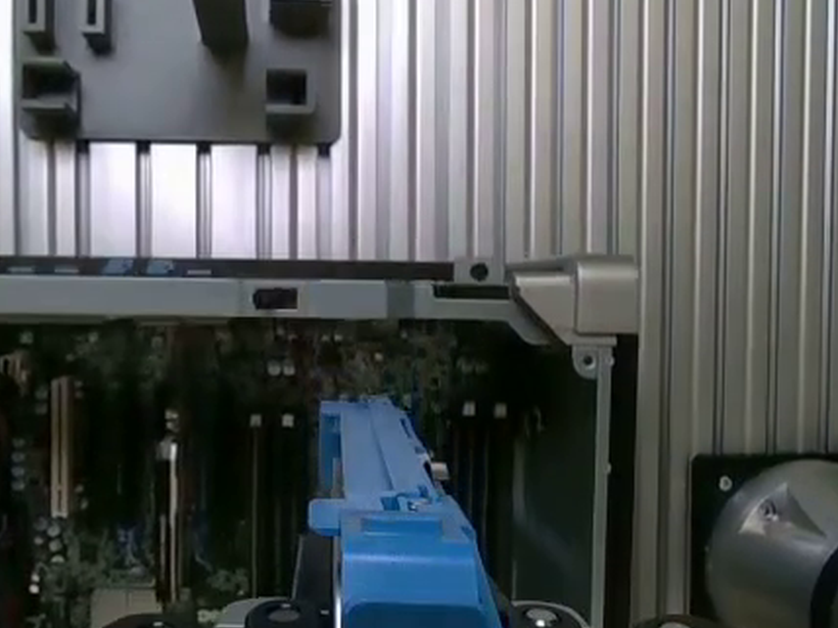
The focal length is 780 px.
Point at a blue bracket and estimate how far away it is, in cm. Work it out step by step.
Position in the image: (414, 589)
Endpoints: (341, 599), (483, 573)
Apparent size = sqrt((483 - 341)**2 + (599 - 573)**2) = 144 px
Real size ~ 2.2 cm
Depth = focal length * real size / apparent size = 780 * 2.2 / 144 = 11.9 cm
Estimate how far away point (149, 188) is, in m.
0.504
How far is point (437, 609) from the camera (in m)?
0.108
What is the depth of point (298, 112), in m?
0.472
